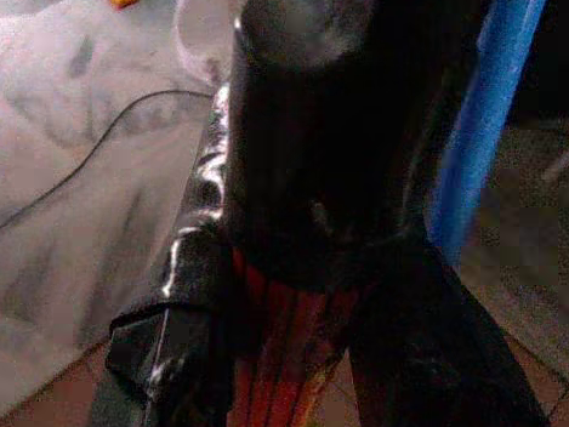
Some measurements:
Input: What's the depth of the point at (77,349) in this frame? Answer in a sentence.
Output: It's about 827 millimetres away.
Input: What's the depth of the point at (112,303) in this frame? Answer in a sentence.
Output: It's about 868 millimetres away.
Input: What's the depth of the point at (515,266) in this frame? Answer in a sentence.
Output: It's about 938 millimetres away.
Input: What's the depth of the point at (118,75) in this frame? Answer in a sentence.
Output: It's about 1165 millimetres away.
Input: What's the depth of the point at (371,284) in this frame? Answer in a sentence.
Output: It's about 69 millimetres away.
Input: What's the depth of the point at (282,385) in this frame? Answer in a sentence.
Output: It's about 90 millimetres away.
